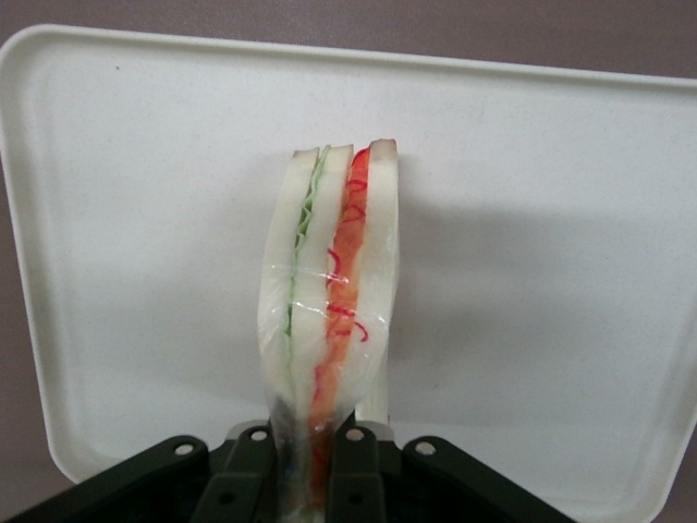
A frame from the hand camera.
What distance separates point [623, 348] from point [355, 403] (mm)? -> around 185mm
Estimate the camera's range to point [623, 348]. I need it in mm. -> around 236mm
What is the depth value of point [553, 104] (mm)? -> around 200mm
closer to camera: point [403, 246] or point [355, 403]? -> point [355, 403]
